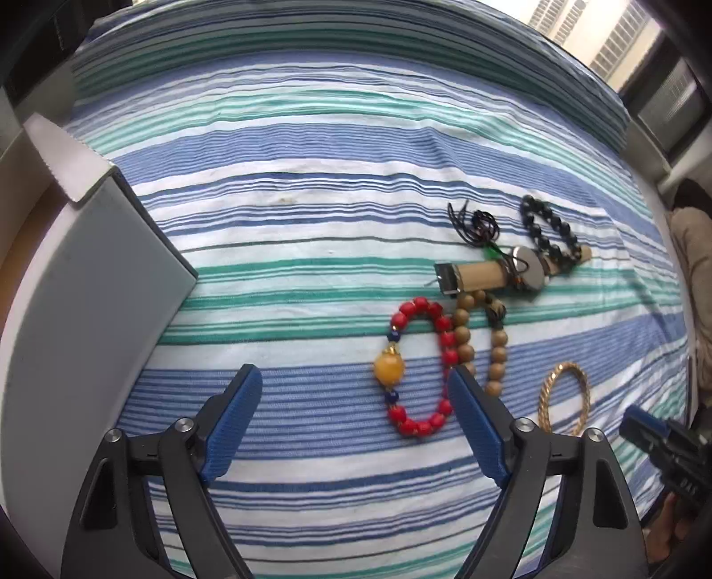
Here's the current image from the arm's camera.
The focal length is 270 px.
Is the spot at x=406, y=222 further back in the scene than the spot at x=248, y=333? True or false?
true

how far away is the spot at x=207, y=291 from the camera in this shot
Reply in plain English.
It's roughly 14.8 centimeters from the lens.

Distance of the spot at x=404, y=162 from the lens? Reply in plain English.
20.1 centimeters.

Of the spot at x=357, y=260 and the spot at x=502, y=218, which lies nearer to the camera? Reply in plain English.
The spot at x=357, y=260 sits closer.

How far away does the spot at x=208, y=205 sit from the point where this was shot? Reply in plain English.
I'd estimate 16.6 centimeters.

Estimate the distance that separates the spot at x=406, y=222 and the spot at x=248, y=333. Reply in plain English.
That's roughly 12.4 centimeters.

Now find how far the spot at x=357, y=260 is from the spot at x=208, y=205. Reply in plain English.
Approximately 11.1 centimeters.

What is the true 3D distance from the spot at x=404, y=162 to the spot at x=207, y=291? Reply in plain English.
The distance is about 17.3 centimeters.

